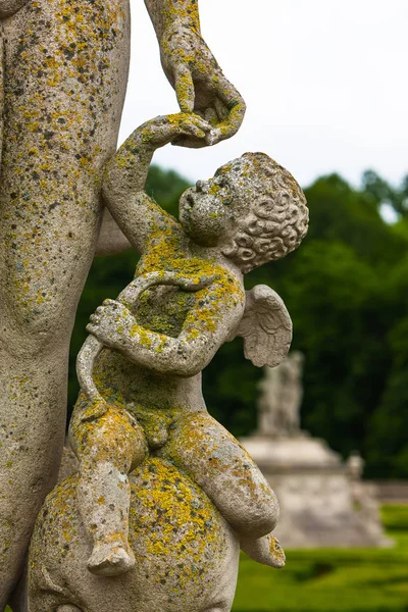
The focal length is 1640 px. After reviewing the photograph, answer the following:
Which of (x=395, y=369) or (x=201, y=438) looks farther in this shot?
(x=395, y=369)

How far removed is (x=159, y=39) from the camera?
21.8 ft

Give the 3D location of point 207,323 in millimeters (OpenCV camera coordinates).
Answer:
(12, 61, 5638)

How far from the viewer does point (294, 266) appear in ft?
188

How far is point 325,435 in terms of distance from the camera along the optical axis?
52253mm

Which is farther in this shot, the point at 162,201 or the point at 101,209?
the point at 162,201

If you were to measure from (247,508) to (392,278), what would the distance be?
49725mm

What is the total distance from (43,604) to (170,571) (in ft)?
1.72

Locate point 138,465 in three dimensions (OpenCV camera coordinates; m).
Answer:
(-0.22, 0.54, 5.53)

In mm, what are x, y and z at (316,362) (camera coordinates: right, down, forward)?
(3729, 1873, 54367)

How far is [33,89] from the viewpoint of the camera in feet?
19.3

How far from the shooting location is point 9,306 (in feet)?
19.1

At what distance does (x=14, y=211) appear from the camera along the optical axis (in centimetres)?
583

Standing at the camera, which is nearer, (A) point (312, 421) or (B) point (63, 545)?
(B) point (63, 545)

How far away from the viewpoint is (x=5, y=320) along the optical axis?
231 inches

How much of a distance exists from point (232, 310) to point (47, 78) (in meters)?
1.07

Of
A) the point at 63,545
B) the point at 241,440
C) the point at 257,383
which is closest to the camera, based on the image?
the point at 63,545

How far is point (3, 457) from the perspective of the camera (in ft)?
19.0

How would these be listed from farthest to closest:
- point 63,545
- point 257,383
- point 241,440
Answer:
point 257,383 → point 241,440 → point 63,545

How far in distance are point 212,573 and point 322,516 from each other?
30475 millimetres

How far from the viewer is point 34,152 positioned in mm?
5851

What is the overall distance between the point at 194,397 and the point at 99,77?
1.21 meters

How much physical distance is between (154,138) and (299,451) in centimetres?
3115
